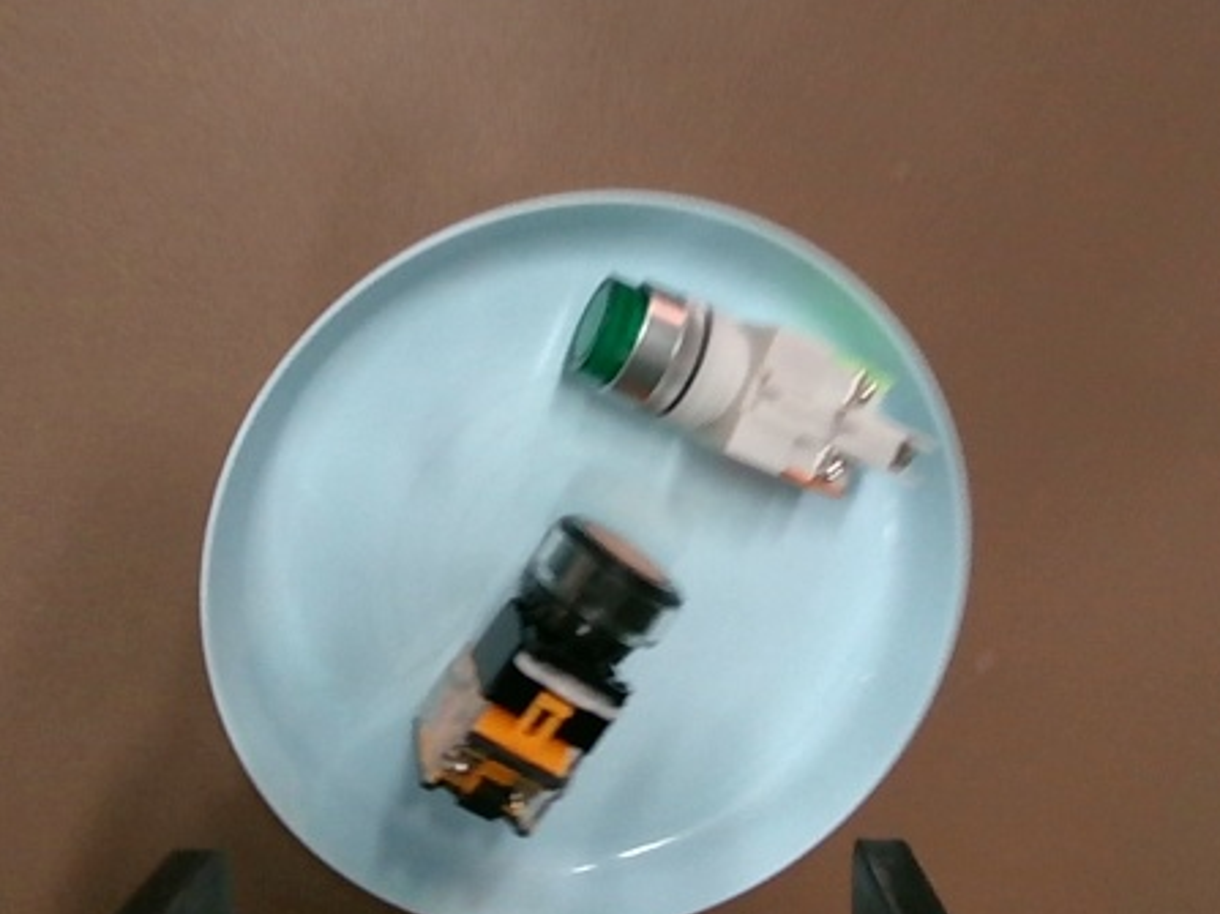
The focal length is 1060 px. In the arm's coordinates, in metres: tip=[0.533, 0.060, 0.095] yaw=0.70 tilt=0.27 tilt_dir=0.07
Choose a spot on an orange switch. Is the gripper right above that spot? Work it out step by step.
Orange switch: at (549, 683)
Going straight down, the gripper lands at: (495, 675)
Error right in the picture ≈ 0.012 m
Error up in the picture ≈ -0.002 m
Picture right, in the arm's axes = (cos(yaw), sin(yaw)) = (cos(0.70), sin(0.70)) = (0.765, 0.644)
Picture up, in the arm's axes = (-sin(yaw), cos(yaw)) = (-0.644, 0.765)
Move = error right × picture right + error up × picture up = 0.012 × (0.765, 0.644) + (-0.002) × (-0.644, 0.765) = (0.010, 0.006) m
Goal = tip + move = (0.533, 0.060) + (0.010, 0.006) = (0.543, 0.066) m
Distance to move = √(0.010² + 0.006²) = 0.012 m
Lined up (within 0.02 m)? 0.012 < 0.02, so yes
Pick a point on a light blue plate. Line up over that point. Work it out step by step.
Light blue plate: at (337, 538)
Going straight down, the gripper lands at: (495, 675)
Error right in the picture ≈ -0.032 m
Error up in the picture ≈ 0.026 m
Picture right, in the arm's axes = (cos(yaw), sin(yaw)) = (cos(0.70), sin(0.70)) = (0.765, 0.644)
Picture up, in the arm's axes = (-sin(yaw), cos(yaw)) = (-0.644, 0.765)
Move = error right × picture right + error up × picture up = -0.032 × (0.765, 0.644) + 0.026 × (-0.644, 0.765) = (-0.041, -0.001) m
Goal = tip + move = (0.533, 0.060) + (-0.041, -0.001) = (0.492, 0.059) m
Distance to move = √((-0.041)² + (-0.001)²) = 0.041 m
Already lined up (within 0.02 m)? 0.041 ≥ 0.02, so no
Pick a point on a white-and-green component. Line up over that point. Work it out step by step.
White-and-green component: at (743, 380)
Going straight down, the gripper lands at: (495, 675)
Error right in the picture ≈ 0.058 m
Error up in the picture ≈ 0.061 m
Picture right, in the arm's axes = (cos(yaw), sin(yaw)) = (cos(0.70), sin(0.70)) = (0.765, 0.644)
Picture up, in the arm's axes = (-sin(yaw), cos(yaw)) = (-0.644, 0.765)
Move = error right × picture right + error up × picture up = 0.058 × (0.765, 0.644) + 0.061 × (-0.644, 0.765) = (0.005, 0.084) m
Goal = tip + move = (0.533, 0.060) + (0.005, 0.084) = (0.538, 0.144) m
Distance to move = √(0.005² + 0.084²) = 0.084 m
Already lined up (within 0.02 m)? 0.084 ≥ 0.02, so no
